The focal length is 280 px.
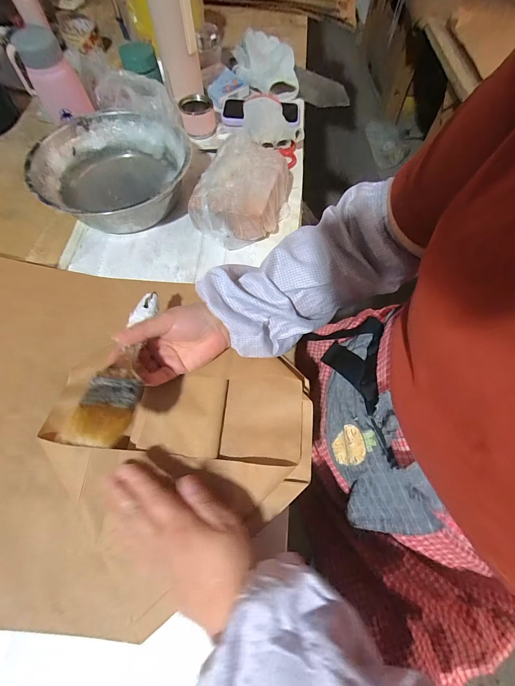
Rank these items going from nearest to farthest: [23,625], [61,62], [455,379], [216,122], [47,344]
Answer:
1. [455,379]
2. [23,625]
3. [47,344]
4. [61,62]
5. [216,122]

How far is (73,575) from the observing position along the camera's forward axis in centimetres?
25.4

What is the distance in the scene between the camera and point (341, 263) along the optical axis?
0.962 ft

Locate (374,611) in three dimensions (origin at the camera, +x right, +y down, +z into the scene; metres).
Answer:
(0.125, 0.288, 0.301)

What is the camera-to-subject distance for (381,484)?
0.896ft

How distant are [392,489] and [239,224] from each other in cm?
37.3

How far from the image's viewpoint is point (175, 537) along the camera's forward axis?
0.225 meters

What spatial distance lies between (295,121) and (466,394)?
607mm

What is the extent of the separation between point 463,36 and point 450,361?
1.694m

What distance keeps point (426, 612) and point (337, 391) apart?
0.230 meters

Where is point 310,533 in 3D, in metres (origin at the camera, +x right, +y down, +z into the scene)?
(0.067, 0.243, 0.358)

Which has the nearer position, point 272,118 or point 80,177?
point 80,177

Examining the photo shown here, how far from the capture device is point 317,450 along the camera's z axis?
0.386m

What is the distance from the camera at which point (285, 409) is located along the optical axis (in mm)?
313

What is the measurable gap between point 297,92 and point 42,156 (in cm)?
50.3

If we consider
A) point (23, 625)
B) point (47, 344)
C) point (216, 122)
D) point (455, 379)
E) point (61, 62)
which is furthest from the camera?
point (216, 122)

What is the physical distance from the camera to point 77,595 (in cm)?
24.9

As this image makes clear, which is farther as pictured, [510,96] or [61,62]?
[61,62]

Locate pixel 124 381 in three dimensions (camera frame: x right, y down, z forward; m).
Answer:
(-0.123, 0.036, 0.260)

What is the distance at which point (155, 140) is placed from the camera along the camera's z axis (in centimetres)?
47.1

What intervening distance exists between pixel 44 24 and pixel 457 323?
3.240 feet

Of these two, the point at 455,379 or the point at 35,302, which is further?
the point at 35,302

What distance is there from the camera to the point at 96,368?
13.23 inches
